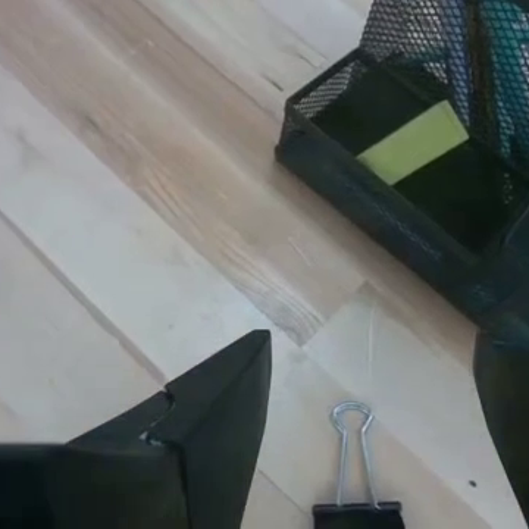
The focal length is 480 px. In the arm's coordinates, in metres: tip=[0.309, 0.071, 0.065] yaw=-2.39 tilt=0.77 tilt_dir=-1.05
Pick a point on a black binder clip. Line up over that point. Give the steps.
Black binder clip: at (354, 473)
Spot straight below the gripper: (307, 395)
Error right in the picture ≈ 0.019 m
Error up in the picture ≈ -0.028 m
Picture right, in the arm's axes = (cos(yaw), sin(yaw)) = (cos(-2.39), sin(-2.39)) = (-0.731, -0.683)
Picture up, in the arm's axes = (-sin(yaw), cos(yaw)) = (0.683, -0.731)
Move = error right × picture right + error up × picture up = 0.019 × (-0.731, -0.683) + (-0.028) × (0.683, -0.731) = (-0.033, 0.007) m
New position = tip + move = (0.309, 0.071) + (-0.033, 0.007) = (0.276, 0.078) m
Length of the move = √((-0.033)² + 0.007²) = 0.034 m
Lined up already (within 0.02 m)? 0.034 ≥ 0.02, so no
